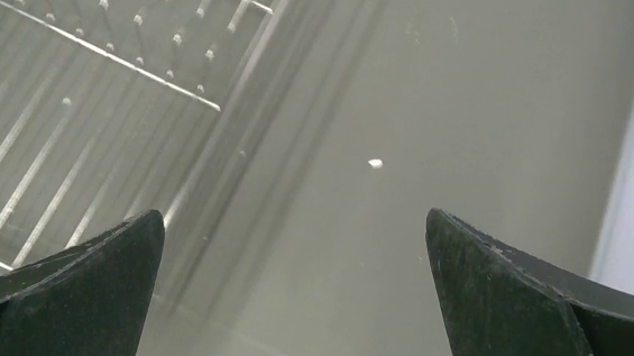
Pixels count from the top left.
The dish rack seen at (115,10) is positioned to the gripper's left.
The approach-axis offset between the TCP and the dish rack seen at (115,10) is 30.2 centimetres.
